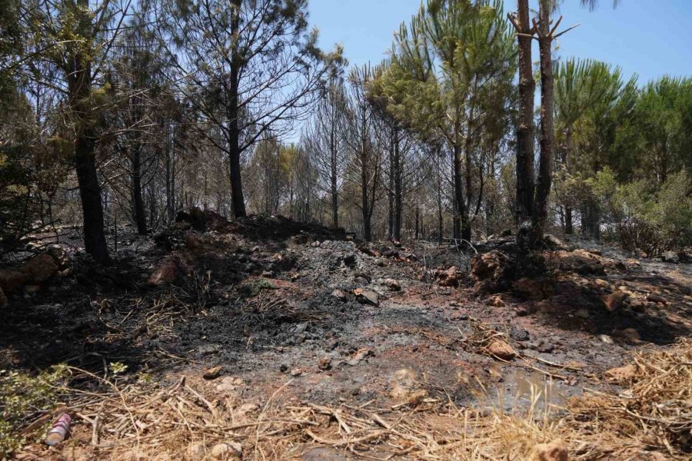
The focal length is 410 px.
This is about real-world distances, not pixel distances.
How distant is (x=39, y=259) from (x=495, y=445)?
215 inches

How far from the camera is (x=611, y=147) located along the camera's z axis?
18.0m

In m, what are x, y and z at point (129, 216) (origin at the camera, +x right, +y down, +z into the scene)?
(-6.93, -0.46, 13.16)

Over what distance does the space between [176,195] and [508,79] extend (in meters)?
14.8

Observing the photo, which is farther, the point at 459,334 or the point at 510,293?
the point at 510,293

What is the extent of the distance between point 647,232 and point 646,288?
21.2ft

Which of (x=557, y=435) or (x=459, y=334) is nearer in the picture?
(x=557, y=435)

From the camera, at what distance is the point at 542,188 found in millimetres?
6004

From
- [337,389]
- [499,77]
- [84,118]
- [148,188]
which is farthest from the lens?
[148,188]

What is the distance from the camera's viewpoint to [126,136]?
21.6ft

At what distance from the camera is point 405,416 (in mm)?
2582

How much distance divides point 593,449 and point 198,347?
306 cm

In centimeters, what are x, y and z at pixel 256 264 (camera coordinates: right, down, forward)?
(-143, 55, 655)

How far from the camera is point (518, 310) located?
4934mm

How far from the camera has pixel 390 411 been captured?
2.64 meters

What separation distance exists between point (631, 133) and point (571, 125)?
116 inches

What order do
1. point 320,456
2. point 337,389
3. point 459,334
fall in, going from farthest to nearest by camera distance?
point 459,334 > point 337,389 > point 320,456

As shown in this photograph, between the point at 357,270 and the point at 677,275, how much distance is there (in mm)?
5379

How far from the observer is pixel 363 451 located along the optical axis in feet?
7.37

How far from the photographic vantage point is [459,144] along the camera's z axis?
1074cm

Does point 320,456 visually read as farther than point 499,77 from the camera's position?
No

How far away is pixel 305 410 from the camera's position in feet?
8.56

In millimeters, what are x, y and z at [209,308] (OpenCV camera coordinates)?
(-1615, 923, 4863)
